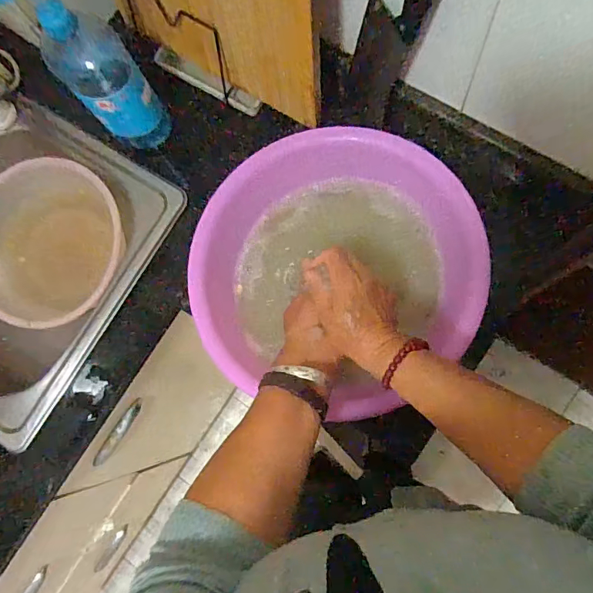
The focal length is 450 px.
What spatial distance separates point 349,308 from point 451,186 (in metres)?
0.211

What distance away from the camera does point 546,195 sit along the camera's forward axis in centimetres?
56.3

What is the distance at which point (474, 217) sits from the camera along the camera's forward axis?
0.500m

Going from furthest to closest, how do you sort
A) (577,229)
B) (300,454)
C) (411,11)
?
(577,229) > (411,11) > (300,454)

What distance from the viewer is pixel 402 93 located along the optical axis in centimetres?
59.8

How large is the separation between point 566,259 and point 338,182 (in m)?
0.301

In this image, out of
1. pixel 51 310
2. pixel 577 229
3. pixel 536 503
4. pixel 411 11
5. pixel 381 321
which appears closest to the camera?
pixel 536 503

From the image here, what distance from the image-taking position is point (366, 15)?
21.24 inches

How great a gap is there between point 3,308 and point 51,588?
548mm

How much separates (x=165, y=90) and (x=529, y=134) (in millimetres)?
495

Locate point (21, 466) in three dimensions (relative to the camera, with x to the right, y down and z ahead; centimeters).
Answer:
(-37.3, 23.1, 59.1)

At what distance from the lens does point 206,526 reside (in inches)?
11.66

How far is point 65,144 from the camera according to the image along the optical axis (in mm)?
719

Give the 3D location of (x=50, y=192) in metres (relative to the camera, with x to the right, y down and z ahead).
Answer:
(-0.422, -0.173, 0.803)

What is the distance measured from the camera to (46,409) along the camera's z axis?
60.8 cm

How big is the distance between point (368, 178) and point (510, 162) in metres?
0.178

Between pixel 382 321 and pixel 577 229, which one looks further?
pixel 577 229

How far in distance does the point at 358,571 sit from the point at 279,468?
128 millimetres

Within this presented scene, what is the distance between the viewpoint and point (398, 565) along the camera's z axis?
0.754ft

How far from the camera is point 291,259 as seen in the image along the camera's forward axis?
60.3cm

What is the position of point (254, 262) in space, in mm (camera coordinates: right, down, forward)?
(-54, -42, 591)

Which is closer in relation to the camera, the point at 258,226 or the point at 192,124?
the point at 258,226

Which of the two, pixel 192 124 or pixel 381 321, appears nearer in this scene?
pixel 381 321
